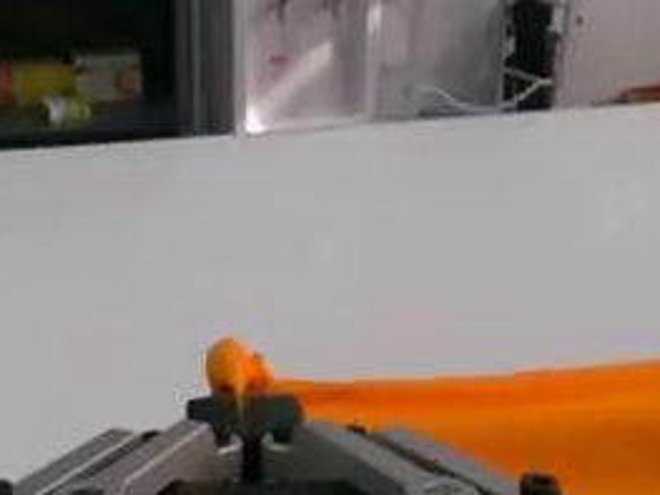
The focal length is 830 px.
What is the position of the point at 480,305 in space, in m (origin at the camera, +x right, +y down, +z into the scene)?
(0.074, 0.029, 0.439)

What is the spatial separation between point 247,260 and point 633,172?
11.45 inches

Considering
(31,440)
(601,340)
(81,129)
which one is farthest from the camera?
(81,129)

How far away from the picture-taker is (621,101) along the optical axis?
230.3 centimetres

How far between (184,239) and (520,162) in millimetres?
258

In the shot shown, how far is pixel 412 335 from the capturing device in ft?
1.35

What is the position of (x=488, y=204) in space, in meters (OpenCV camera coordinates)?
(0.097, -0.028, 0.545)

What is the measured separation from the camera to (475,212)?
53.3 cm

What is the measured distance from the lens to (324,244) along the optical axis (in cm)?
48.6

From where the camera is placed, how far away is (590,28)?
2196 mm

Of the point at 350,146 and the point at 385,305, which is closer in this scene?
the point at 385,305

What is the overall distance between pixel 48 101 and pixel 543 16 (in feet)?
3.63

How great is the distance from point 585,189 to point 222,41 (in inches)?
45.34

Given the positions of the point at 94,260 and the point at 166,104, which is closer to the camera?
the point at 94,260

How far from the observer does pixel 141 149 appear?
602mm

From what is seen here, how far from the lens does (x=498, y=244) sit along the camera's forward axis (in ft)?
1.63

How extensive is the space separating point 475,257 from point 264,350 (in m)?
0.15

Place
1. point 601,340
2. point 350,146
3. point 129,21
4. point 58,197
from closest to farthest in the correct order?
point 601,340 < point 58,197 < point 350,146 < point 129,21

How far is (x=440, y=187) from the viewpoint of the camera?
0.56 meters

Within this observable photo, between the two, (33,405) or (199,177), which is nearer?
(33,405)

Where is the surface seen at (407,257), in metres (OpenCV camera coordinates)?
(0.041, 0.005, 0.480)

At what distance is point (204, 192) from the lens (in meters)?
0.54

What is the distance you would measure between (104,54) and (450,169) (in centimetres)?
132.1
